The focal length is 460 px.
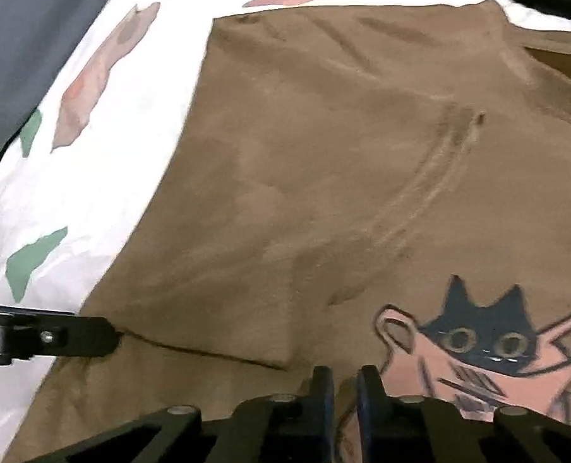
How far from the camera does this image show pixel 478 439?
0.07m

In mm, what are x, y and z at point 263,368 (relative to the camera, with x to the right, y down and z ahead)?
(-10, 56, 190)

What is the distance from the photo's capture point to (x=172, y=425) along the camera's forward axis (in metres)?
0.08

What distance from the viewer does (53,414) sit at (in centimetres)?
19.7

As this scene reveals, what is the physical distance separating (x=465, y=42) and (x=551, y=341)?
194mm

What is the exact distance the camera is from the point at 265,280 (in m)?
0.21

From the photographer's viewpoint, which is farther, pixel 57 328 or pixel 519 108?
pixel 519 108

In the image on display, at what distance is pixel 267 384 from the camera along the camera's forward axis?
18.5 centimetres

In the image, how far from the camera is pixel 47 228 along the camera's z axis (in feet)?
1.14

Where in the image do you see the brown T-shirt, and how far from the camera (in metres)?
(417, 168), 0.228 metres

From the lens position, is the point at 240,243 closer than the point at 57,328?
No

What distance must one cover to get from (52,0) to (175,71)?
0.586ft

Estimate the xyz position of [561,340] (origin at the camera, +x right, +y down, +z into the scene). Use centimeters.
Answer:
(10.4, 4.1, 15.3)

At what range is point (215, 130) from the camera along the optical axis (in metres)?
0.27

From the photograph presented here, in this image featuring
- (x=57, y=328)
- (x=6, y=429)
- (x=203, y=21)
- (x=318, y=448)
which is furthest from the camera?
(x=203, y=21)

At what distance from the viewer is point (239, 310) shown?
0.676 feet

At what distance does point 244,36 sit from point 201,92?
0.05m

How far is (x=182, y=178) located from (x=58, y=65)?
27.7 centimetres
